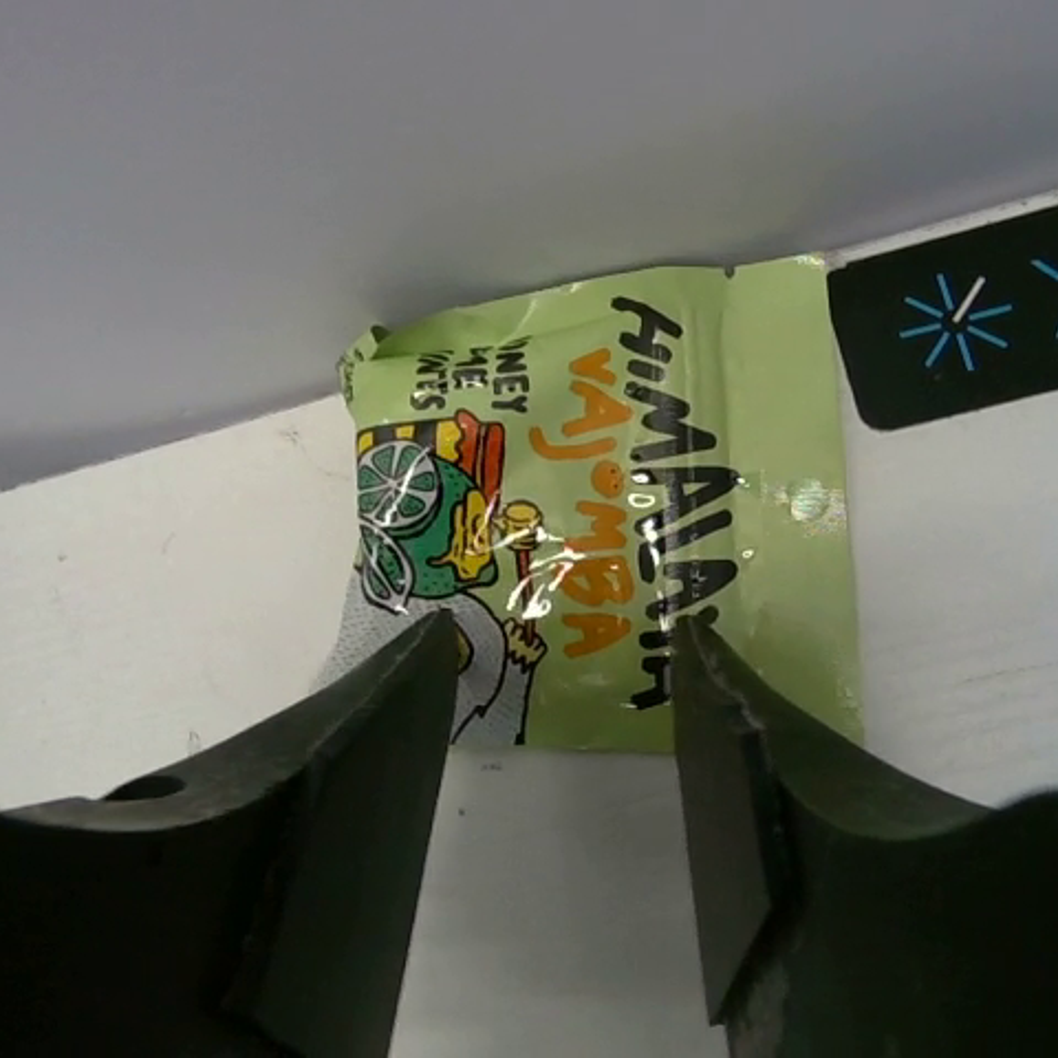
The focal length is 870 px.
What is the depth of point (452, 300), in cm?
16.2
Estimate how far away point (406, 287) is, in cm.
15.6
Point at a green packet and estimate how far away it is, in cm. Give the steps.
Pixel: (602, 461)
Edges: (361, 530), (844, 496)
Size in pixels = √((844 - 361)² + (530 - 496)²) = 484 px
Actual size ≈ 8.1 cm
Depth = focal length × actual size / size in pixels = 870 × 8.1 / 484 = 14.6 cm
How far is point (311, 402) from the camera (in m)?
0.178
